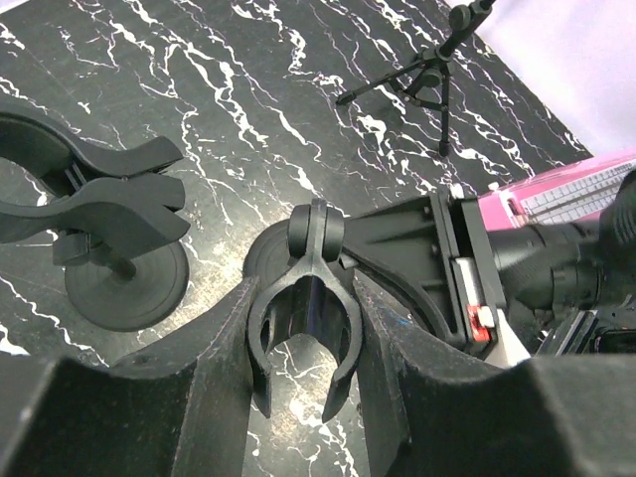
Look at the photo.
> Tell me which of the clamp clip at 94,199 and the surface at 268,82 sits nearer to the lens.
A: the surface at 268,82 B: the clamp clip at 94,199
B
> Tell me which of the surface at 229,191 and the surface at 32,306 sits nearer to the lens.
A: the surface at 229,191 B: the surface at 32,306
B
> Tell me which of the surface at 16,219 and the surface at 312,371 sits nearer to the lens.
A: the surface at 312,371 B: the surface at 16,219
B
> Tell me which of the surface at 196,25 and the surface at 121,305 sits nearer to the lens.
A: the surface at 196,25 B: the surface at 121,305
B
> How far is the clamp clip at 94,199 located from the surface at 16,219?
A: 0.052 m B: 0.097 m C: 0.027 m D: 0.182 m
C
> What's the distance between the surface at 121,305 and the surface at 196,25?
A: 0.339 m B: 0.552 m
A
